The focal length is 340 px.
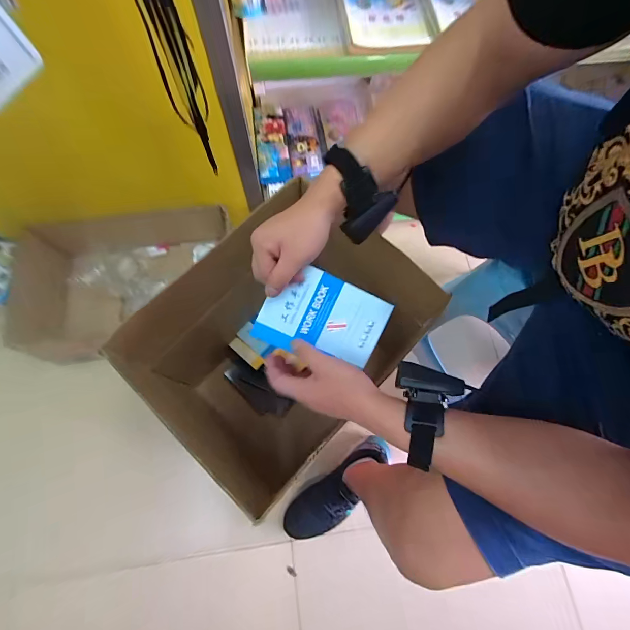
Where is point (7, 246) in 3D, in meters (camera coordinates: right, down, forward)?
(-0.741, -0.165, 0.838)

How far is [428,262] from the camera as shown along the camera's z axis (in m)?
0.988

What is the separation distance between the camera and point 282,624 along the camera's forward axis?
1.113 meters

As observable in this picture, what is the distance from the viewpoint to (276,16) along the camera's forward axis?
2.047 ft

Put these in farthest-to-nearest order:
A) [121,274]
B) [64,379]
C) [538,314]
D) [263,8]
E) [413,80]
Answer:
1. [64,379]
2. [121,274]
3. [263,8]
4. [538,314]
5. [413,80]

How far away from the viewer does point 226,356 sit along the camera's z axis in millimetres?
872

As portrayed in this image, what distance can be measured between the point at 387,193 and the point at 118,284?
0.790m

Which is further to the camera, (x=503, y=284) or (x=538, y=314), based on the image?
(x=503, y=284)

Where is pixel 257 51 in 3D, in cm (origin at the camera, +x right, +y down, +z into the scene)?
(-9.8, -45.6, 59.7)

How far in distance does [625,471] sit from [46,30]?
0.793 meters

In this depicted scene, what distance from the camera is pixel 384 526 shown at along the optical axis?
49.3 cm

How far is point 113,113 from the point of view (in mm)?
589

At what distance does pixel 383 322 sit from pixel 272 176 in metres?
0.600

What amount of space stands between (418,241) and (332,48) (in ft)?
1.724

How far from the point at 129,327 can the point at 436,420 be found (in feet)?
1.378

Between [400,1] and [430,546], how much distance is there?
2.798ft

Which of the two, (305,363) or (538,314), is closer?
(305,363)

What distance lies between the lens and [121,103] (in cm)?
57.3

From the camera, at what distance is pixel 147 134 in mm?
639

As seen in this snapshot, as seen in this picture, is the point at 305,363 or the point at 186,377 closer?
the point at 305,363

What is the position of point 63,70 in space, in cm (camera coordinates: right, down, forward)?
(-36.5, -35.3, 50.5)

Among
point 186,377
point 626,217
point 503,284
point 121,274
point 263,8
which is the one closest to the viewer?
point 626,217

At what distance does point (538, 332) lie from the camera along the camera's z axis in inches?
17.48
